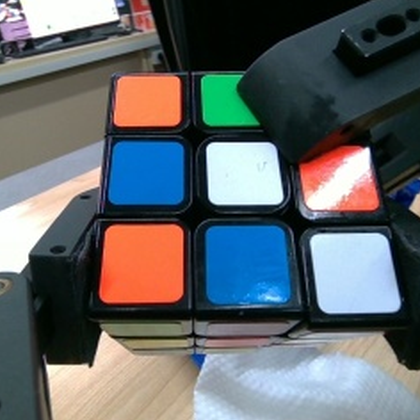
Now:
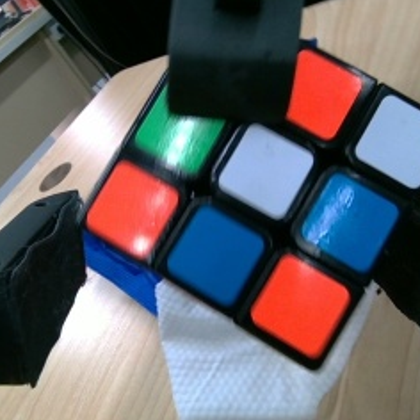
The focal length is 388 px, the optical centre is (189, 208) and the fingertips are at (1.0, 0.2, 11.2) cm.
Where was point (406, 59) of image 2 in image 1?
out of view
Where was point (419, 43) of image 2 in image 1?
out of view
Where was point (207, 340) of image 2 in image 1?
[239, 409]
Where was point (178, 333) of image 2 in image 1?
[216, 390]
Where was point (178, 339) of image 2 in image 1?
[213, 395]
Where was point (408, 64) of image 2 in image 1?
out of view
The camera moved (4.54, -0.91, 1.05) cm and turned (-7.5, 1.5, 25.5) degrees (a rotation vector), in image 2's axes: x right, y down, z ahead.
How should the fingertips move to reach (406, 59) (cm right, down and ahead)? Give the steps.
Match in image 1: out of view, so can't triangulate
Depth by eye ≈ 28.1 cm
Right of the camera ≈ 15.9 cm
Down from the camera ≈ -10.9 cm
Offset = (right, down, depth) − fingertips = (15.9, -10.9, 28.1) − (1.0, 0.2, 11.2) = (14.9, -11.1, 16.9) cm
If I closed now, would that point be between the fingertips? no
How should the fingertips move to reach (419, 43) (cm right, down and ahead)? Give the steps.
Match in image 1: out of view, so can't triangulate
Depth by eye ≈ 28.7 cm
Right of the camera ≈ 17.2 cm
Down from the camera ≈ -12.3 cm
Offset = (right, down, depth) − fingertips = (17.2, -12.3, 28.7) − (1.0, 0.2, 11.2) = (16.2, -12.5, 17.5) cm
If I closed now, would that point be between the fingertips? no
